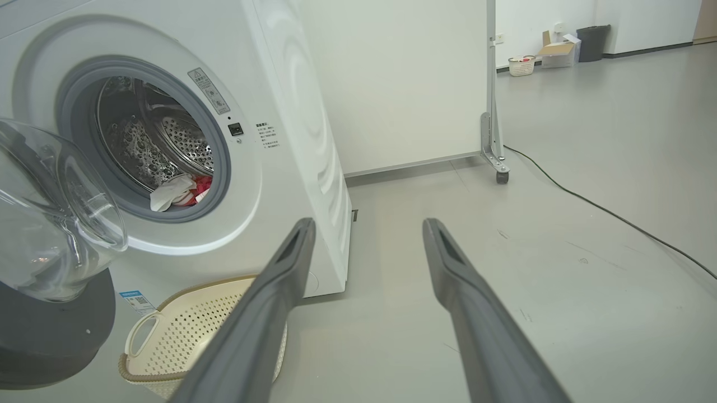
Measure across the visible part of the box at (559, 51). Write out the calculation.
True span ≈ 29.5 cm
Endpoints: (542, 49), (578, 54)
Apparent span = sqrt((578 - 542)^2 + (54 - 49)^2) = 36 px
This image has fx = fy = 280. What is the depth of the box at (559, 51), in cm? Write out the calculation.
Distance from the camera = focal length * true span / apparent span = 280 * 29.5 / 36 = 229.4 cm
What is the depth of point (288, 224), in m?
0.546
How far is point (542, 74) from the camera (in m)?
2.239
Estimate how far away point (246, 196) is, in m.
0.529
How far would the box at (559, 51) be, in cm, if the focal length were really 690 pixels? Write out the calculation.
Distance from the camera = focal length * true span / apparent span = 690 * 29.5 / 36 = 565.4 cm
